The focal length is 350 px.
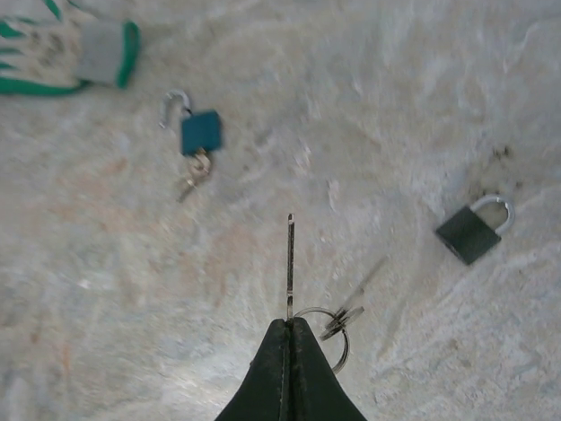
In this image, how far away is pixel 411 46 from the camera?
0.943ft

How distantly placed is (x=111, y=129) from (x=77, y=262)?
13.7cm

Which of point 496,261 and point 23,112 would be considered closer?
point 496,261

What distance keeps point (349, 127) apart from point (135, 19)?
278 millimetres

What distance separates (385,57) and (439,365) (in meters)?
0.240

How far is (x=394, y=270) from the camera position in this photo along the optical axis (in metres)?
0.255

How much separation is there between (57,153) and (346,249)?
322mm

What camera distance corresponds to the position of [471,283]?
23.9cm

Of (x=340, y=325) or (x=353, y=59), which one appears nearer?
(x=340, y=325)

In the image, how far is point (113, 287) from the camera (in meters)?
0.319

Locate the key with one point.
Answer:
(290, 263)

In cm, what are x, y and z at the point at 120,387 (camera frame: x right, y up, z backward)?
(-13.6, -15.0, -29.6)

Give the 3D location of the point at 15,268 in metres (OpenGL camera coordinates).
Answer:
(-0.271, -0.060, -0.357)

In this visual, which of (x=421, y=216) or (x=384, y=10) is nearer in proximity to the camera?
(x=421, y=216)

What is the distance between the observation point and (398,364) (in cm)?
24.1

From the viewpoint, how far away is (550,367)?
21.7cm

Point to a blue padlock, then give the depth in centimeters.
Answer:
(201, 133), 31.1 centimeters

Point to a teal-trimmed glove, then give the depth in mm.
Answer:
(103, 52), 360 mm

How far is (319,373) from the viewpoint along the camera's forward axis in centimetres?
6.4

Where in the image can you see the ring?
(337,339)

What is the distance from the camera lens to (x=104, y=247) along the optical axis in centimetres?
33.1

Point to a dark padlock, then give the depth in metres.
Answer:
[467,232], 0.237 metres
